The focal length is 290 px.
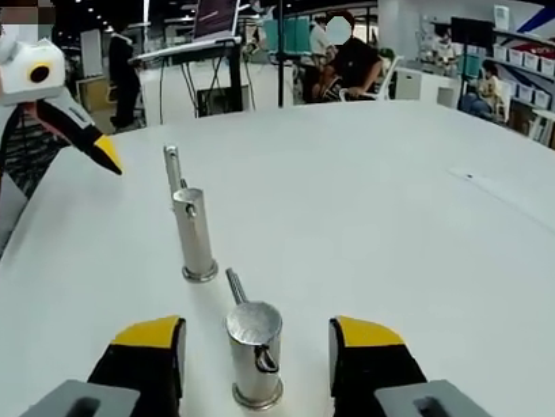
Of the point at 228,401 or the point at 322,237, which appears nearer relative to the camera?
the point at 228,401

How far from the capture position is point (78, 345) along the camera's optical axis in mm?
136

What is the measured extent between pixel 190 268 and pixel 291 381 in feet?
0.352

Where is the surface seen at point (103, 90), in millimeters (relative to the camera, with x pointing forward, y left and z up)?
(3793, 2815, 1936)

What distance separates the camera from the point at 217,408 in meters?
0.119

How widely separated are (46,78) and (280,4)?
5.821ft

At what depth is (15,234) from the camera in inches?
8.84

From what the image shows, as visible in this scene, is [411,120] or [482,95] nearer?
[411,120]

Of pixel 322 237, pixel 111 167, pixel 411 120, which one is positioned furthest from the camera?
pixel 411 120

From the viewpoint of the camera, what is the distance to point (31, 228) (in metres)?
0.236

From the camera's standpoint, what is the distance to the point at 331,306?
0.182m

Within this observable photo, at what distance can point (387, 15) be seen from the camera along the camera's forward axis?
4.690 meters

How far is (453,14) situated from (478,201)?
19.186 feet

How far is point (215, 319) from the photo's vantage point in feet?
0.561

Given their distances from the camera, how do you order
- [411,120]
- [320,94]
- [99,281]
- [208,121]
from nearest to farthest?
[99,281] → [208,121] → [411,120] → [320,94]

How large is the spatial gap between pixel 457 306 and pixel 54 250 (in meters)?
0.347

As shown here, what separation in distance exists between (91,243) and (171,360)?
20.8 centimetres

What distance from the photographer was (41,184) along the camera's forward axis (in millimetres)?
333

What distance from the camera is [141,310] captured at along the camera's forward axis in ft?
0.560

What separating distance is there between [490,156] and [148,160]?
2.034 feet

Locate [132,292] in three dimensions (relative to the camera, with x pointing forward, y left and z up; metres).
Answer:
(0.183, 0.103, -0.063)

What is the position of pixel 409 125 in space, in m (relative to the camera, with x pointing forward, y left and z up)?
(0.590, -0.305, 0.183)

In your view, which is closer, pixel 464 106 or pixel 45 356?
pixel 45 356
